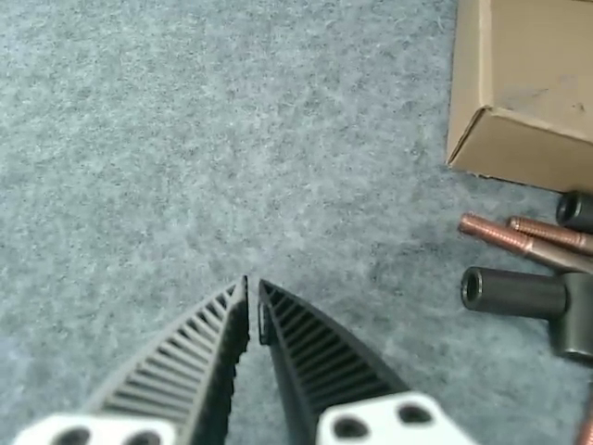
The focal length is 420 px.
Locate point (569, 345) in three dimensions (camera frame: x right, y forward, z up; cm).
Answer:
(10.2, 15.5, -4.4)

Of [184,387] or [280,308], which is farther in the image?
[280,308]

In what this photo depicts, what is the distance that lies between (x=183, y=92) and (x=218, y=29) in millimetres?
45

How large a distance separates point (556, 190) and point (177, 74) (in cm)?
19.1

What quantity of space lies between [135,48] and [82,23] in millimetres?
36

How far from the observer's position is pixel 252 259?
0.179 m

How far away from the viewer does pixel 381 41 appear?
0.226 m

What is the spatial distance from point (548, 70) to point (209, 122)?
0.589 feet

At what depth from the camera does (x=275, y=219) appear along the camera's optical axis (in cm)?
18.5

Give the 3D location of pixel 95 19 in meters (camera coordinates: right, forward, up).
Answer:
(-0.108, 0.229, 0.114)

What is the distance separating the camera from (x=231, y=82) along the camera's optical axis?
0.213 metres

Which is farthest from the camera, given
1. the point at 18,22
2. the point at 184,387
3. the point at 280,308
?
the point at 18,22

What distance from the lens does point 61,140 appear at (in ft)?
0.659

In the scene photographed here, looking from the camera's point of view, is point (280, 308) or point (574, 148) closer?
point (280, 308)

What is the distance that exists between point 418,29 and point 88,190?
7.49 inches

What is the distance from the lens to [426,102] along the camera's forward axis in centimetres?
20.9

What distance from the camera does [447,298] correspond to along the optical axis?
0.172 meters

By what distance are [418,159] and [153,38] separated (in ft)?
0.500

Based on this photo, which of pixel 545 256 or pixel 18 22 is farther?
pixel 18 22

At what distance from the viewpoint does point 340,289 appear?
174mm

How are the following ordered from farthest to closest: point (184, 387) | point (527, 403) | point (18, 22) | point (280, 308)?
point (18, 22)
point (527, 403)
point (280, 308)
point (184, 387)

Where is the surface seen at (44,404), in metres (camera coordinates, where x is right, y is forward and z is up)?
(-0.095, 0.158, -0.067)

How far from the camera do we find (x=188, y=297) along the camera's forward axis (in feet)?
0.566
